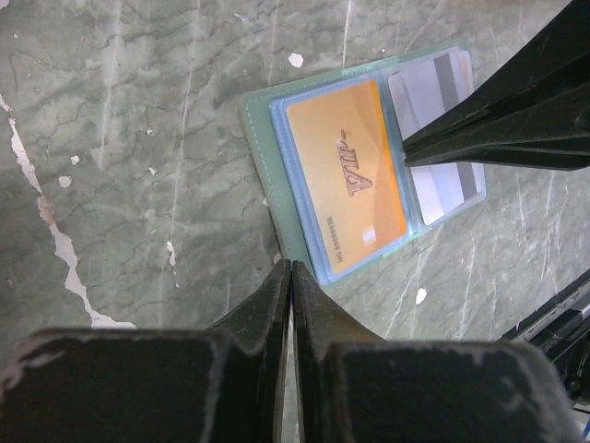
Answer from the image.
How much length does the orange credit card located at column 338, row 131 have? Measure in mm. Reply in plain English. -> I'd guess 86 mm.
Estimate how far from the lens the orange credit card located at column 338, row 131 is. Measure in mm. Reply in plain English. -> 175 mm from the camera.
